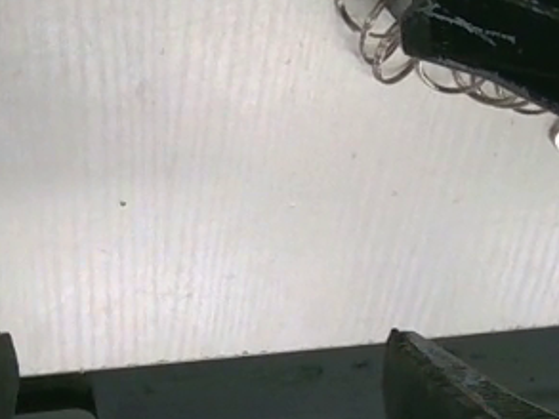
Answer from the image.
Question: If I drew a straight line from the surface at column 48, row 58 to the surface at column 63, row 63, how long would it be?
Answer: 0.5 centimetres

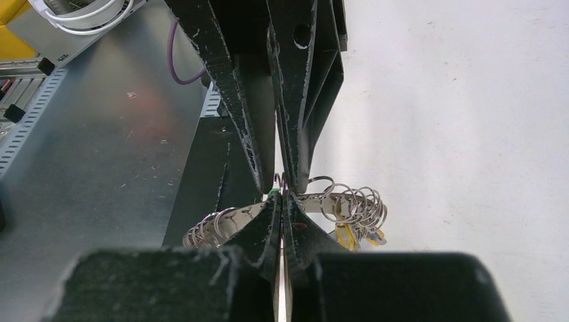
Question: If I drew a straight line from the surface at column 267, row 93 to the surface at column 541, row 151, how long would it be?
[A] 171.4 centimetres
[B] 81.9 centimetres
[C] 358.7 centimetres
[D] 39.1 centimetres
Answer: [D]

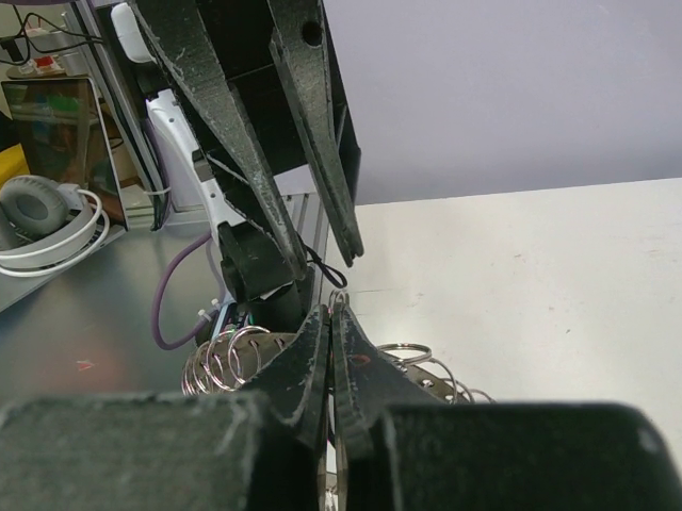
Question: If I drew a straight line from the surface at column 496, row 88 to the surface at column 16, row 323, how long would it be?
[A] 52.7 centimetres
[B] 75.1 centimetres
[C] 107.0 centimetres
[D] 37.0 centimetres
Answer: [B]

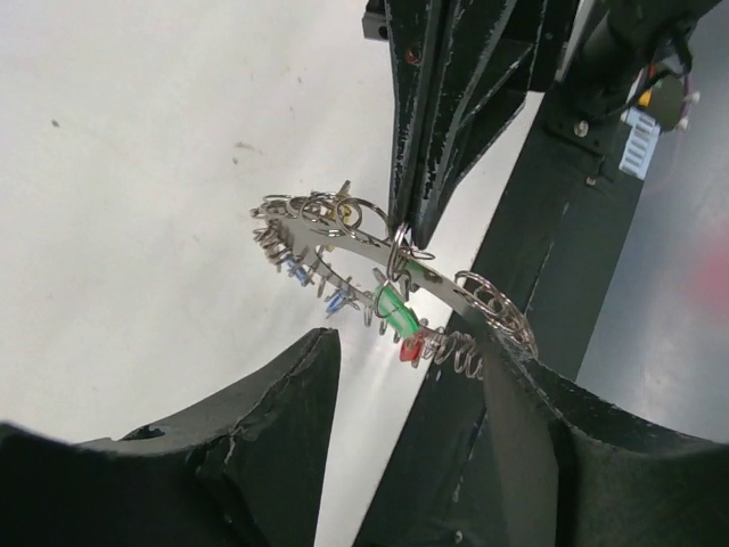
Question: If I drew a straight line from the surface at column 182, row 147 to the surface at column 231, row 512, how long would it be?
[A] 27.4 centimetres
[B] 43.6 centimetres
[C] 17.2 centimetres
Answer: [B]

